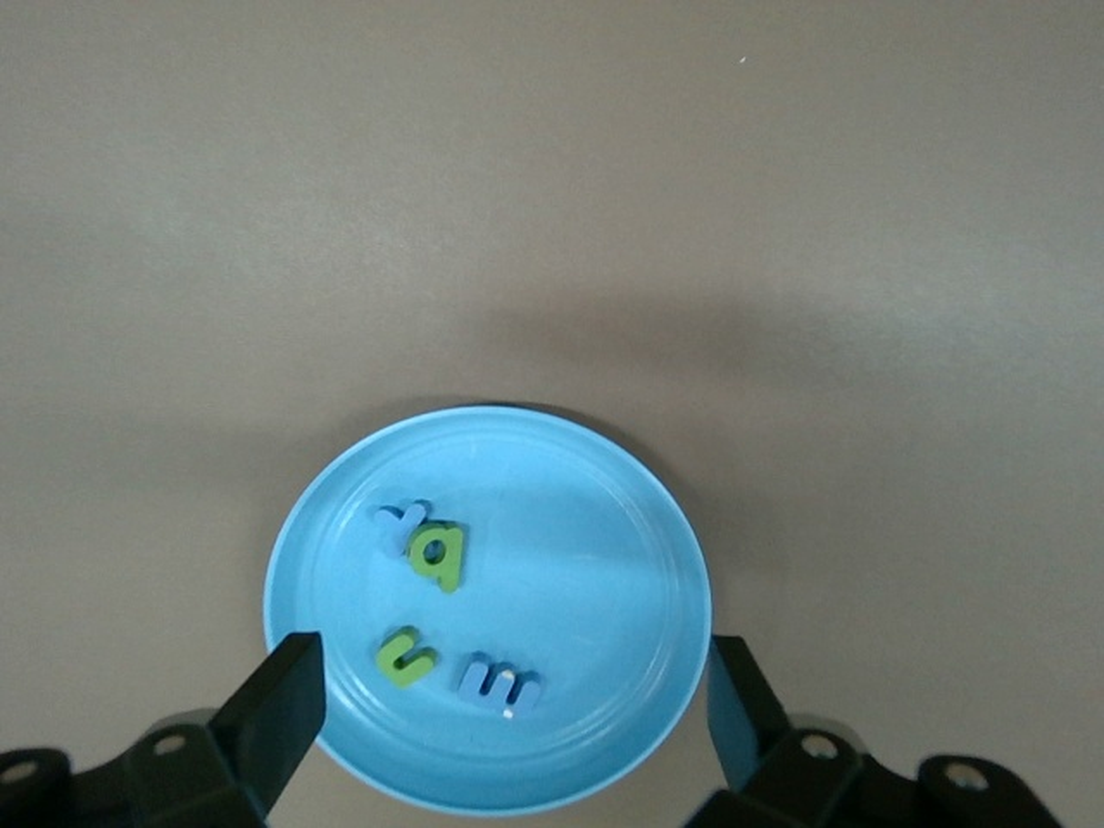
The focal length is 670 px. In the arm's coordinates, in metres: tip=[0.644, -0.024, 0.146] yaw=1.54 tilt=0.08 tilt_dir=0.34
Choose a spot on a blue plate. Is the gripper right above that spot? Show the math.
Blue plate: at (583, 585)
Where the gripper would land: (525, 501)
Gap right in the picture ~ 0.027 m
Gap up in the picture ~ -0.042 m
Picture right, in the arm's axes = (cos(yaw), sin(yaw)) = (cos(1.54), sin(1.54)) = (0.031, 1.000)
Picture up, in the arm's axes = (-sin(yaw), cos(yaw)) = (-1.000, 0.031)
Move = gap right * picture right + gap up * picture up = 0.027 * (0.031, 1.000) + (-0.042) * (-1.000, 0.031) = (0.043, 0.026) m
Goal = tip + move = (0.644, -0.024) + (0.043, 0.026) = (0.687, 0.002) m
Length of the move = sqrt(0.043**2 + 0.026**2) = 0.050 m
Lined up (within 0.02 m)? 0.050 >= 0.02, so no
